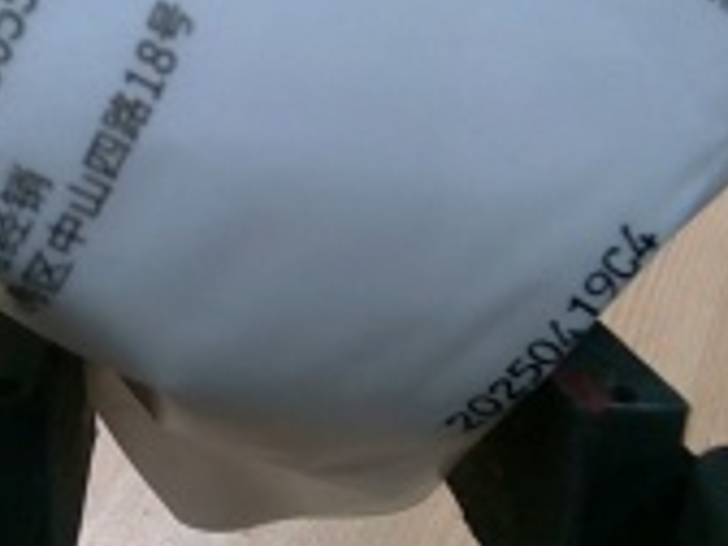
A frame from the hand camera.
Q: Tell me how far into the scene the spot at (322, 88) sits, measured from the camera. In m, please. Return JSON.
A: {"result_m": 0.063}
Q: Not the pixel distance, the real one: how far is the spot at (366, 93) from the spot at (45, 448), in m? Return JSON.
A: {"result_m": 0.036}
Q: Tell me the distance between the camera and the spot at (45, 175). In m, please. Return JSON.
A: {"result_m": 0.060}
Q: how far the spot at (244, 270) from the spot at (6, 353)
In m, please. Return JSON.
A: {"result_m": 0.023}
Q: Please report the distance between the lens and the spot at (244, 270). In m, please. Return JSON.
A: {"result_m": 0.067}
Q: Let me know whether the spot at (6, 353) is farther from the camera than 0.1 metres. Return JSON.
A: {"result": false}
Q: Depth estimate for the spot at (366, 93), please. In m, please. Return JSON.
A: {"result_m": 0.064}
